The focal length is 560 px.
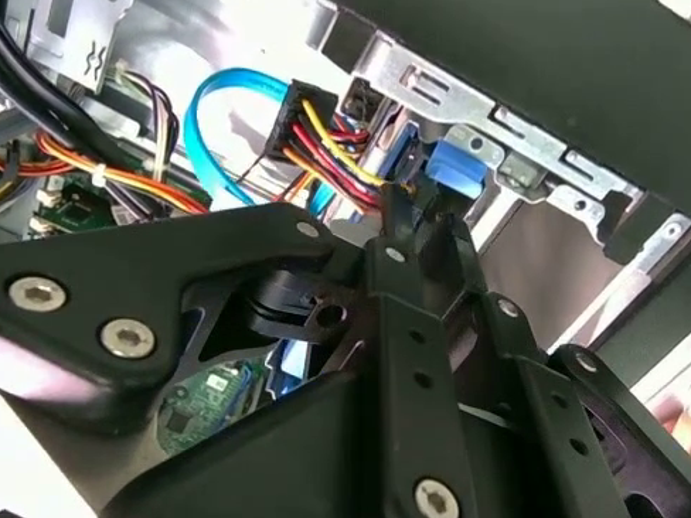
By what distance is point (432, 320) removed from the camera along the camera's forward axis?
0.099m

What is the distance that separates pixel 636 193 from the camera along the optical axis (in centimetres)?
14.5

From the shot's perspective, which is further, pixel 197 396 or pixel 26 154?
pixel 197 396

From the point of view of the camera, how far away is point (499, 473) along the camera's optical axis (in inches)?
3.21

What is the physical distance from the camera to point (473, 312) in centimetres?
12.7

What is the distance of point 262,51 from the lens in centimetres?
30.2

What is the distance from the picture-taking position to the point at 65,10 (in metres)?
0.246

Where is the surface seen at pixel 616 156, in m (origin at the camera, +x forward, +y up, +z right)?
(0.135, 0.026, 0.067)

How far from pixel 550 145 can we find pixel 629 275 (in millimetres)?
48

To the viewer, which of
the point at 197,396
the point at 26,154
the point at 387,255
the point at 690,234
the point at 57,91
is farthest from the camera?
the point at 197,396

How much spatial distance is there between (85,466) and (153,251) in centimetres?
3.3

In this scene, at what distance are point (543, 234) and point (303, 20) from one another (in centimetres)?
17.9

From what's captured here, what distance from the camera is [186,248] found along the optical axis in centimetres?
9.2

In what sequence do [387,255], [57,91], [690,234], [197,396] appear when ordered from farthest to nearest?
[197,396]
[57,91]
[690,234]
[387,255]

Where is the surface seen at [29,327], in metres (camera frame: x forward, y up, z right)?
(0.067, -0.008, -0.037)

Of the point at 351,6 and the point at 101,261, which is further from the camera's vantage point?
the point at 351,6

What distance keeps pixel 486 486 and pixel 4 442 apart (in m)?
0.064

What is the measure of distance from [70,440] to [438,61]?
0.107 m

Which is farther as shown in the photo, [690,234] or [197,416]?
[197,416]

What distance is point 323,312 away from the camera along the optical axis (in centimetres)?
11.5

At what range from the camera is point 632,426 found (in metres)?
0.103

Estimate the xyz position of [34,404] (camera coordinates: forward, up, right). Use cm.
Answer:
(6.9, -1.8, -3.8)
